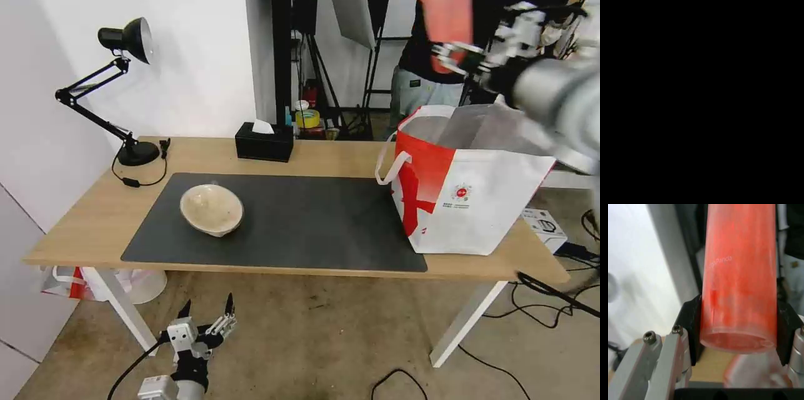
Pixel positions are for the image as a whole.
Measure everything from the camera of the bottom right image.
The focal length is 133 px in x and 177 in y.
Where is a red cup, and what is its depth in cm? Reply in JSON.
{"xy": [739, 280], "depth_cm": 9.1}
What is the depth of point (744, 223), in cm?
9.7
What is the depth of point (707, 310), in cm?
9.8
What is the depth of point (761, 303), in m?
0.091
